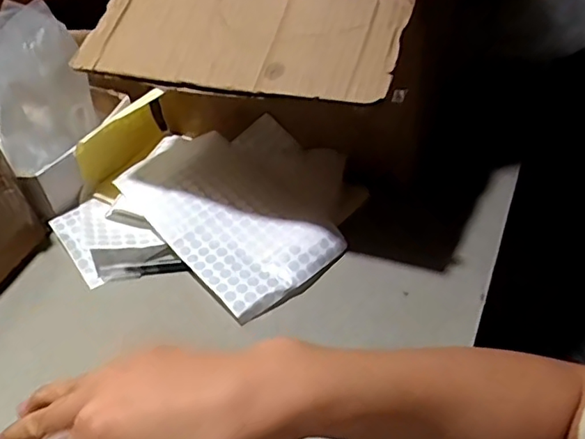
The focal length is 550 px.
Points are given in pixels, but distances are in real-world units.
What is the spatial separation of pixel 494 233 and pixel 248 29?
283 millimetres

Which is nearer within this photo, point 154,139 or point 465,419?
point 465,419

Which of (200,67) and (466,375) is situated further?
(200,67)

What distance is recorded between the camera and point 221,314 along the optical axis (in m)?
0.461

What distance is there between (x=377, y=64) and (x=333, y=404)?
0.812ft

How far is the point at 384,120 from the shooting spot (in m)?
0.510

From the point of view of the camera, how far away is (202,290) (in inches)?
18.85

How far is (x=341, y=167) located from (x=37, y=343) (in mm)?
321

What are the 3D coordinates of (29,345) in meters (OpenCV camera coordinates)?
(-0.218, 0.105, 0.460)

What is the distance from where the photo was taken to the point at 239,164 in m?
0.568

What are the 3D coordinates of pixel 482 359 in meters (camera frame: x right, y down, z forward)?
(0.122, 0.090, 0.354)

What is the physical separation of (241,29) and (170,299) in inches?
9.41

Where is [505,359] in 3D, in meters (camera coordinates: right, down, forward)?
(0.139, 0.092, 0.361)

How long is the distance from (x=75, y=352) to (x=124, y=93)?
0.304m

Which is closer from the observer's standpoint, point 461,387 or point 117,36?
point 461,387

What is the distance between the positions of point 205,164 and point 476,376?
34.3 cm

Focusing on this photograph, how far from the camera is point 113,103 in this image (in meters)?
0.634

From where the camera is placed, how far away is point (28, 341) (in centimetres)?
46.4

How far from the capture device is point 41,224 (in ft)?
1.802

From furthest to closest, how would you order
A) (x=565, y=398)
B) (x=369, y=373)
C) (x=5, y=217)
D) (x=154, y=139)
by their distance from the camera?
(x=154, y=139)
(x=5, y=217)
(x=565, y=398)
(x=369, y=373)

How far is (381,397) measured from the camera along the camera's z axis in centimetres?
29.1

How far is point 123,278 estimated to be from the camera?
50.4 centimetres

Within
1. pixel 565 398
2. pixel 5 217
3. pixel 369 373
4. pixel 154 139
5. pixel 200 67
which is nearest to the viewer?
pixel 369 373
